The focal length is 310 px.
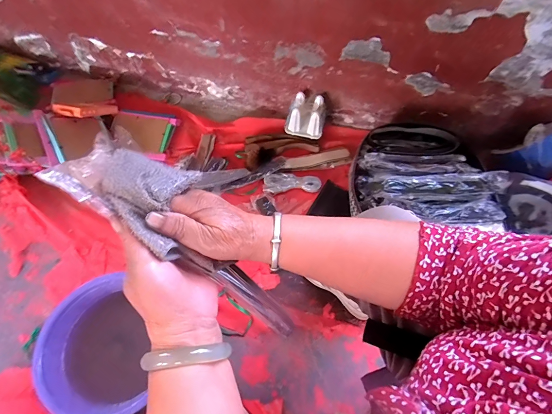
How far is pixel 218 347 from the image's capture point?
0.263 meters

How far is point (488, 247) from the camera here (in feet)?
0.894

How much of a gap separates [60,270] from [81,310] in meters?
0.212

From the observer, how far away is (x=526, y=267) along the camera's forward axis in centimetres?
23.3

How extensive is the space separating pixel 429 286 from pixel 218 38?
36.14 inches

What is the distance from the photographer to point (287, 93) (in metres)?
1.060

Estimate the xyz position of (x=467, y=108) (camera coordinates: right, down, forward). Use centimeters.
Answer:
(58.4, -30.0, 93.3)

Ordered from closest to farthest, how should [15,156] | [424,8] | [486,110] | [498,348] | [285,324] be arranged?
[498,348] → [285,324] → [424,8] → [15,156] → [486,110]

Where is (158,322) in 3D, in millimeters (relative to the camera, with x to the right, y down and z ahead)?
(-96, 95, 250)

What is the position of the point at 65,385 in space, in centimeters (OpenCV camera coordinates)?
(-43.0, 36.5, 62.5)

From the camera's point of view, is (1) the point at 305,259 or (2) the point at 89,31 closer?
(1) the point at 305,259

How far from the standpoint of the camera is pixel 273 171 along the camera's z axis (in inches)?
37.73

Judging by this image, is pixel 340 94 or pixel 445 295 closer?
pixel 445 295

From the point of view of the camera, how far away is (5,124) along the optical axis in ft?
2.722

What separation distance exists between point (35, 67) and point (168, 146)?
0.631 metres

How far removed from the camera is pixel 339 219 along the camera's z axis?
1.096 ft

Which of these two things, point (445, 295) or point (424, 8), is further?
point (424, 8)

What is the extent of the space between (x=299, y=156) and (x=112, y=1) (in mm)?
717

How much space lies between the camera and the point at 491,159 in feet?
3.104

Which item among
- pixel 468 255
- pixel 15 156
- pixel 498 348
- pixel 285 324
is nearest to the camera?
pixel 498 348

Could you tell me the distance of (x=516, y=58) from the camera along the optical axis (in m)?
0.780

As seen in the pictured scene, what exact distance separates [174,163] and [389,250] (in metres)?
0.827

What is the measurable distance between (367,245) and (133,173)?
228mm
